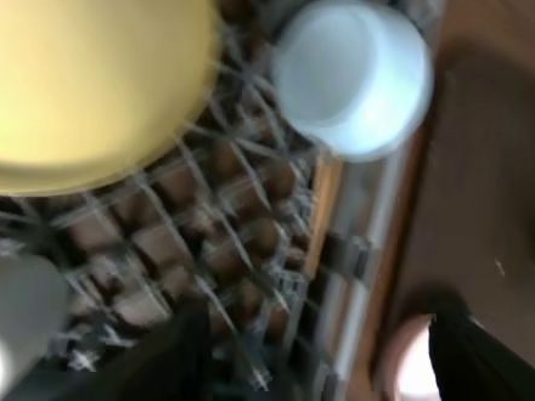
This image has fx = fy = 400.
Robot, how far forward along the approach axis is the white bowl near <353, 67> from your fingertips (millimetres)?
Estimated 199 mm.
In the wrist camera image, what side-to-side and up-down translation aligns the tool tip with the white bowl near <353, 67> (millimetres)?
Adjust 21 mm right and 25 mm up.
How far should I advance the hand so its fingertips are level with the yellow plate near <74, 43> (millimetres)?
I'd say 157 mm.
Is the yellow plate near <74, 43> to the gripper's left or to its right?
For the yellow plate near <74, 43>, it's left.
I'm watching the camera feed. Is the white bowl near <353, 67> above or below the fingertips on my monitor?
In the picture, the white bowl near <353, 67> is above the fingertips.
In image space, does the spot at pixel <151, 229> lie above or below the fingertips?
The spot at pixel <151, 229> appears above the fingertips in the photo.
